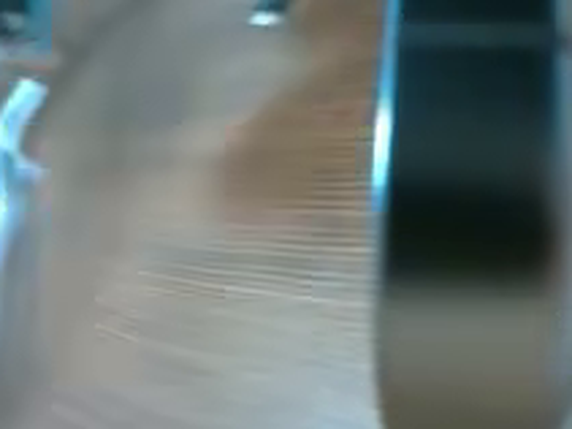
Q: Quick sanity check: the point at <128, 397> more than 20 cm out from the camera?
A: yep
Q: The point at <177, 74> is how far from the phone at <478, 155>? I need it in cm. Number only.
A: 34.6
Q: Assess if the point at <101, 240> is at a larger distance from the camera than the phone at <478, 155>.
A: yep
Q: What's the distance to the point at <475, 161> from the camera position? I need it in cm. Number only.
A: 4.7
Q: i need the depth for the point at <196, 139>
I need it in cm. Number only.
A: 33.3
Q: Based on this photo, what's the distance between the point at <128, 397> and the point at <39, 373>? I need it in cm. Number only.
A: 6.7
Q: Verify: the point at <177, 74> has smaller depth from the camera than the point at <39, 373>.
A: nope
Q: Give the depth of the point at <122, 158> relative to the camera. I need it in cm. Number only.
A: 37.9
